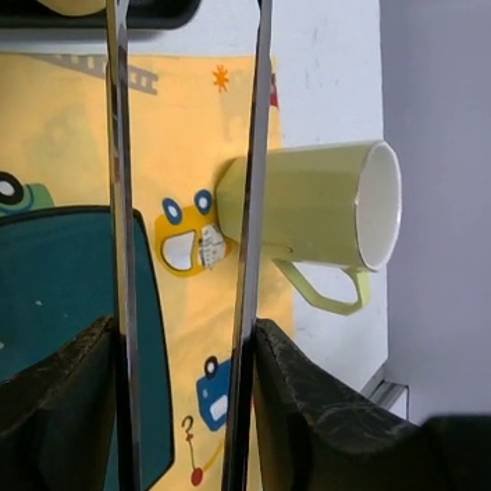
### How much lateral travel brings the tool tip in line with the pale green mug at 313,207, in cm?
right: 7.1 cm

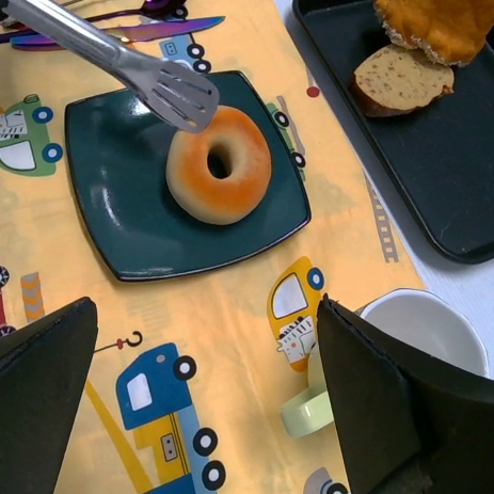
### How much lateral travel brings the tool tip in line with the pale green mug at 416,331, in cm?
right: 12.4 cm

